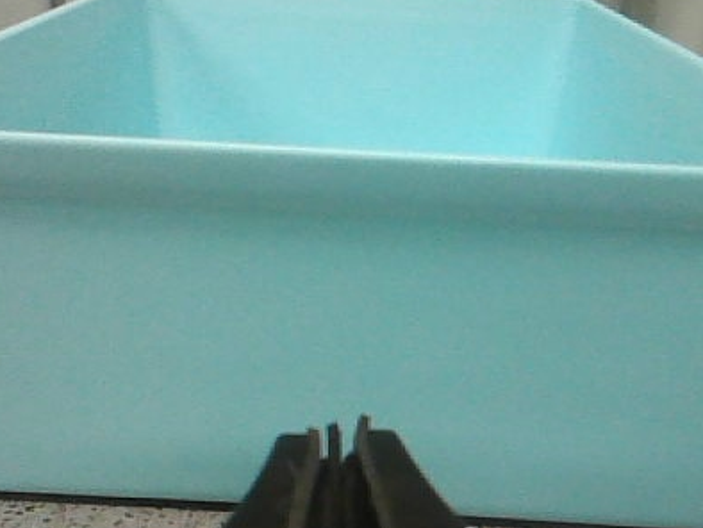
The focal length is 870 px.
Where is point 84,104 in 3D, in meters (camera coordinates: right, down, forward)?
(-0.108, -0.065, 0.355)

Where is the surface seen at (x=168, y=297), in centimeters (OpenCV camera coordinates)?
(-4.2, 0.8, 19.9)

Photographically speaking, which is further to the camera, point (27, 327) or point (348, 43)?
point (348, 43)

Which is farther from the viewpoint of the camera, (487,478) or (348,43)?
(348,43)

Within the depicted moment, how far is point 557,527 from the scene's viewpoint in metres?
0.233

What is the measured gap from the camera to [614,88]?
0.393m

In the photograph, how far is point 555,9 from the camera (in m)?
0.463

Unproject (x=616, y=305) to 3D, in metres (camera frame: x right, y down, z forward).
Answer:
(0.059, 0.009, 0.197)

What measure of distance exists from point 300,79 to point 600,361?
316 mm

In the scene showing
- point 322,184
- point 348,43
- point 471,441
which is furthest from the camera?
point 348,43

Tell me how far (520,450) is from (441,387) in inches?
1.08

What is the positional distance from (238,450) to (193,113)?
0.307 metres

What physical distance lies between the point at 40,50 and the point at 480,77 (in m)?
0.249

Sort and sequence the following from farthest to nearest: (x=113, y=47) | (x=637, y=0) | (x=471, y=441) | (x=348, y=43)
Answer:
(x=637, y=0) → (x=348, y=43) → (x=113, y=47) → (x=471, y=441)

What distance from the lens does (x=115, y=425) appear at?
0.217m

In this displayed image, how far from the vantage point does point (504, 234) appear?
0.189m

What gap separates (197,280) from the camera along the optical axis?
19.7 centimetres

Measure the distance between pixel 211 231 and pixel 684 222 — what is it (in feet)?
0.330

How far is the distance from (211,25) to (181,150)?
1.015 feet

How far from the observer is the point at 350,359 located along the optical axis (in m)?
0.206

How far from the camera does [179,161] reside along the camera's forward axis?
18.3 centimetres

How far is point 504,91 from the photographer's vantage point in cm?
48.2

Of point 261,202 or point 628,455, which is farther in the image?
point 628,455
